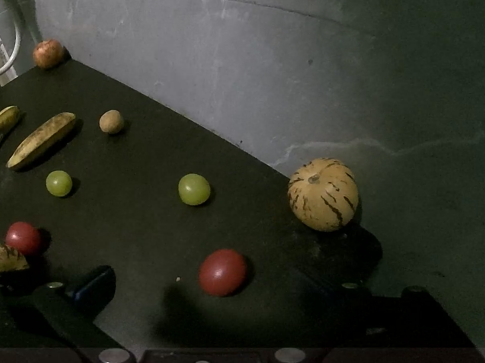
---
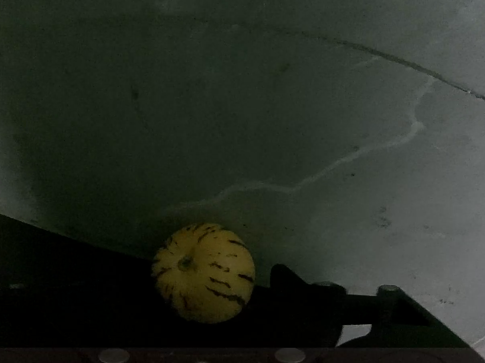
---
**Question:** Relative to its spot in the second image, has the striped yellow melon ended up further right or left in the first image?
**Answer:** right

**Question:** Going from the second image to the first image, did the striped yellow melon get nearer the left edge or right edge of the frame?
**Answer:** right edge

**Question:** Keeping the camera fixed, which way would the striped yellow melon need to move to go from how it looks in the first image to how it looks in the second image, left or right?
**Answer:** left

